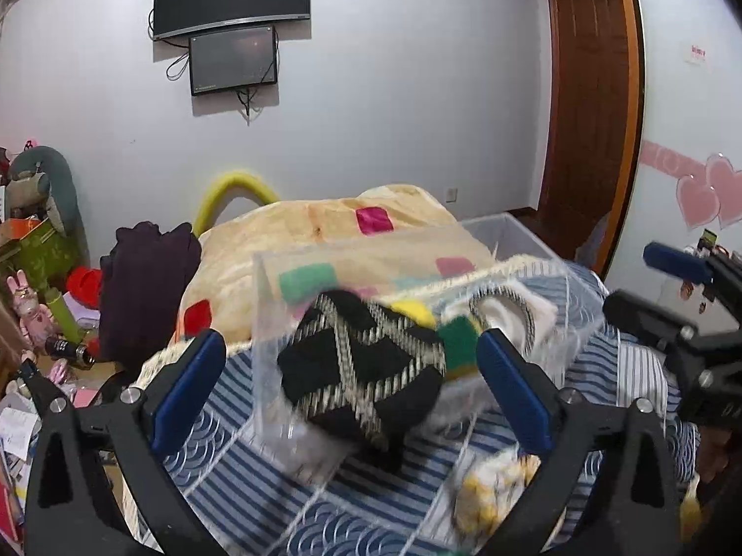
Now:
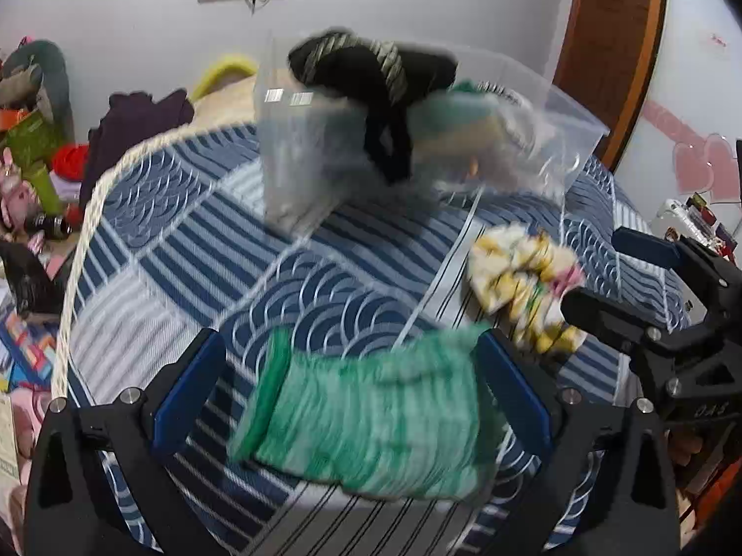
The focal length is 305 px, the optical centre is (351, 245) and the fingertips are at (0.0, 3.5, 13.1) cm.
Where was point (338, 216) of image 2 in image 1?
[347, 469]
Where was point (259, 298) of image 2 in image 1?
[292, 537]
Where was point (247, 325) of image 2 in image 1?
out of view
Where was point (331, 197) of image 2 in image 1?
[340, 453]
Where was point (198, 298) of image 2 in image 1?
[247, 536]
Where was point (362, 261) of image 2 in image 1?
[369, 507]
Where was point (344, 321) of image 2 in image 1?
[357, 549]
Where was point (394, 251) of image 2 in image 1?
[395, 495]
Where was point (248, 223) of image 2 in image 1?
[271, 473]
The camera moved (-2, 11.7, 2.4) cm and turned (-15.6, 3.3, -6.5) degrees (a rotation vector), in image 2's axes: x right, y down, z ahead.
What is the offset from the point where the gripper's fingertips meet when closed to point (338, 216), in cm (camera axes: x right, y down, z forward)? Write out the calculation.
Same point in image 1: (347, 469)
Lens distortion: too large to triangulate
Depth by eye ≈ 17.6 cm
Right of the camera = (x - centre x) · depth / focal length = (338 - 351) · 17.6 / 305 = -0.8 cm
Down from the camera = (y - centre y) · depth / focal length = (216 - 245) · 17.6 / 305 = -1.7 cm
From the fingertips = (right, down, depth) - fingertips = (-0.8, -1.7, 17.6) - (0.0, 3.5, 13.1) = (-0.8, -5.2, 4.5) cm
If I closed now, would that point be between the fingertips? no
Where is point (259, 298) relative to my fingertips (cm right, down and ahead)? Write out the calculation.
Same point in image 1: (292, 537)
Lens distortion: too large to triangulate
Depth by eye ≈ 14.2 cm
Right of the camera ≈ -4.5 cm
Down from the camera ≈ 2.6 cm
From the fingertips = (right, down, depth) - fingertips = (-4.5, 2.6, 14.2) - (0.0, 3.5, 13.1) = (-4.5, -0.9, 1.1) cm
If I closed now, would that point be between the fingertips? maybe
